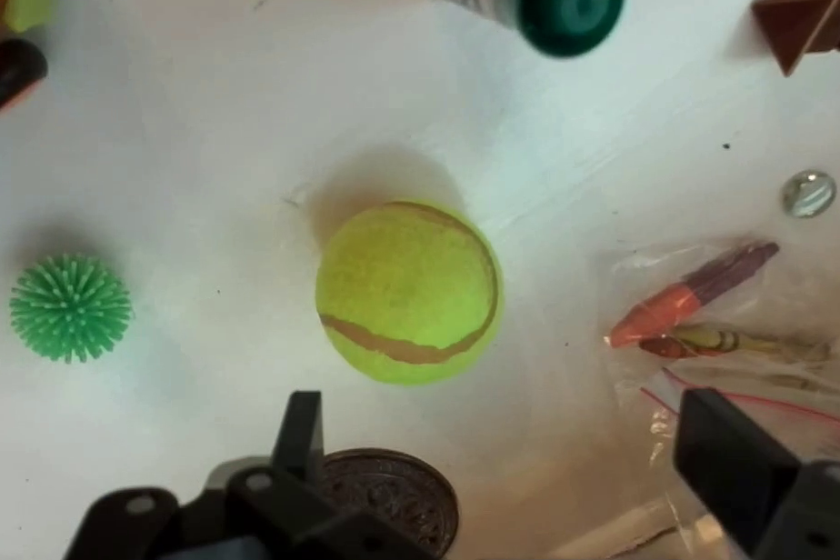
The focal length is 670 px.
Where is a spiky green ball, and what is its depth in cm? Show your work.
Position in the image: (69, 302)
Edges: (67, 255), (73, 355)
Span in the image = √((73 − 67)² + (355 − 255)²) = 100 px
Physical span ≈ 3.4 cm
Depth = focal length × physical span / span in the image = 670 × 3.4 / 100 = 22.8 cm
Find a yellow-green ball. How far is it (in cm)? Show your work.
Position in the image: (408, 297)
Edges: (316, 292), (502, 292)
Span in the image = 502 − 316 = 186 px
Physical span ≈ 5.7 cm
Depth = focal length × physical span / span in the image = 670 × 5.7 / 186 = 20.5 cm
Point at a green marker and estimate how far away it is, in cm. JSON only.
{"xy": [566, 20], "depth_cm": 10.2}
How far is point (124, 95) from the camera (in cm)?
21.3
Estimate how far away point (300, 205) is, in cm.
23.7
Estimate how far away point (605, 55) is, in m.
0.22
